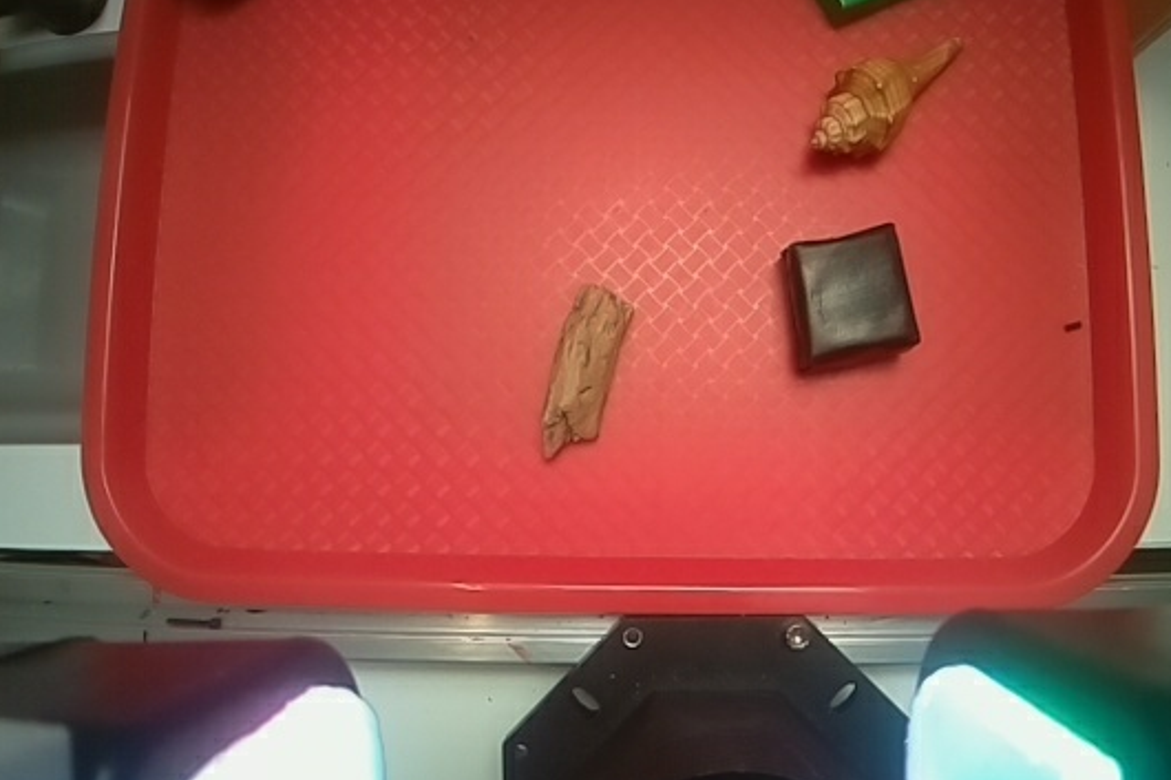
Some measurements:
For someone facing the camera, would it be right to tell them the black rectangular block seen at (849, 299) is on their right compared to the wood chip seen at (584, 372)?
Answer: no
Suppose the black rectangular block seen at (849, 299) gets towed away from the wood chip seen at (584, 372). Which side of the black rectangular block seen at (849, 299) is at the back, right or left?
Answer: left
